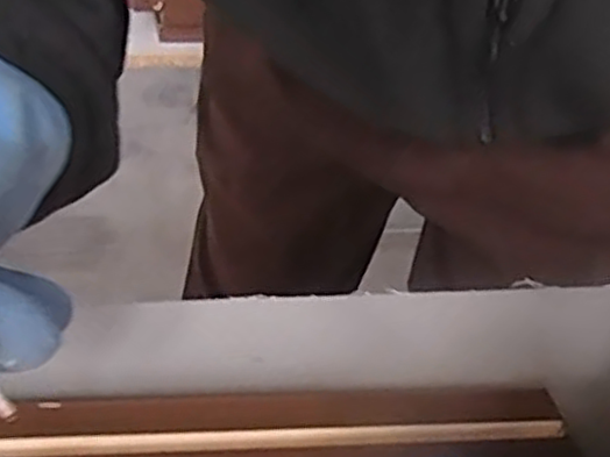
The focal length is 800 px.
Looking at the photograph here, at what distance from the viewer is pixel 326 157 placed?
651 millimetres

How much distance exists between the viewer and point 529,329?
30.8 centimetres

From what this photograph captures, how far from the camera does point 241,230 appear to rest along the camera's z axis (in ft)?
2.27

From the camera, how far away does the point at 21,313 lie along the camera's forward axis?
19.5cm

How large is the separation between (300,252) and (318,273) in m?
0.03

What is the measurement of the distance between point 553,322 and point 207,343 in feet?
0.44

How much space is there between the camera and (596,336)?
12.17 inches

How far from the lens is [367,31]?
260 mm

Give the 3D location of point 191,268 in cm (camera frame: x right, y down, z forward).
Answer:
(-12.0, 4.2, 83.2)

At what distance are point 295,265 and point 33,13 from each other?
455 millimetres

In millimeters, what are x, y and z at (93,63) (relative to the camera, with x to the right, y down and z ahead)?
(-73, -56, 274)

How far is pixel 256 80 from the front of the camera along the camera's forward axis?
0.62m

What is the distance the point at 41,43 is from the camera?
25.8 centimetres

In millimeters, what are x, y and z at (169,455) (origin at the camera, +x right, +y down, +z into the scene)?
(-37, 63, 212)

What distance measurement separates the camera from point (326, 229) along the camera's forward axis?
0.70 metres

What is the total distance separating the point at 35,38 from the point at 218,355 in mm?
120
